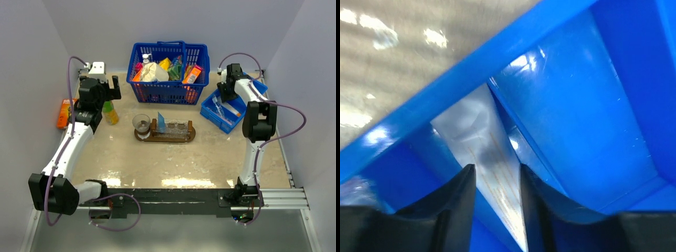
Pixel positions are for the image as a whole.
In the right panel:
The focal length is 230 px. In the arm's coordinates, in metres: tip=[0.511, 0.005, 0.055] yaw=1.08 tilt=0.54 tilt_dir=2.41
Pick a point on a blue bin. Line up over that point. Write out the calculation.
Blue bin: pixel (454, 80)
Where the gripper would land: (495, 163)
Gap right in the image ≈ -0.021 m
Gap up in the image ≈ 0.061 m
Image right, in the arm's axes = (cos(yaw), sin(yaw)) = (cos(1.08), sin(1.08)) = (0.471, 0.882)
Image up, in the arm's axes = (-sin(yaw), cos(yaw)) = (-0.882, 0.471)
Move = gap right · image right + gap up · image up = -0.021 · (0.471, 0.882) + 0.061 · (-0.882, 0.471) = (-0.064, 0.010) m
Target = tip + move = (0.511, 0.005) + (-0.064, 0.010) = (0.447, 0.015) m
Length of the move = √((-0.064)² + 0.010²) = 0.065 m
Lined up already (within 0.02 m)? 0.065 ≥ 0.02, so no
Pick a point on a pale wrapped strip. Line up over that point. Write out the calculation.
Pale wrapped strip: pixel (477, 137)
Where the gripper would land: (495, 163)
Gap right in the image ≈ -0.012 m
Gap up in the image ≈ 0.018 m
Image right, in the arm's axes = (cos(yaw), sin(yaw)) = (cos(1.08), sin(1.08)) = (0.471, 0.882)
Image up, in the arm's axes = (-sin(yaw), cos(yaw)) = (-0.882, 0.471)
Move = gap right · image right + gap up · image up = -0.012 · (0.471, 0.882) + 0.018 · (-0.882, 0.471) = (-0.022, -0.002) m
Target = tip + move = (0.511, 0.005) + (-0.022, -0.002) = (0.489, 0.003) m
Length of the move = √((-0.022)² + (-0.002)²) = 0.022 m
Lined up already (within 0.02 m)? 0.022 ≥ 0.02, so no
